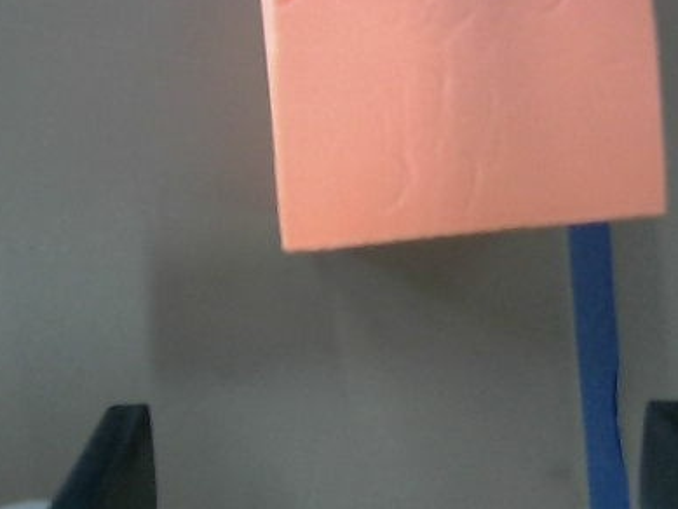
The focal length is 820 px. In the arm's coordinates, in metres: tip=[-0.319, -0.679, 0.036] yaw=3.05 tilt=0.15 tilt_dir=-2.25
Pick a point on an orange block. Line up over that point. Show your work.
Orange block: at (459, 28)
Spot straight below the gripper: (378, 382)
Error right in the picture ≈ 0.007 m
Error up in the picture ≈ 0.072 m
Picture right, in the arm's axes = (cos(yaw), sin(yaw)) = (cos(3.05), sin(3.05)) = (-0.996, 0.091)
Picture up, in the arm's axes = (-sin(yaw), cos(yaw)) = (-0.091, -0.996)
Move = error right · picture right + error up · picture up = 0.007 · (-0.996, 0.091) + 0.072 · (-0.091, -0.996) = (-0.014, -0.071) m
New position = tip + move = (-0.319, -0.679) + (-0.014, -0.071) = (-0.333, -0.750) m
Length of the move = √((-0.014)² + (-0.071)²) = 0.072 m
Lined up before the move (within 0.02 m)? 0.072 ≥ 0.02, so no
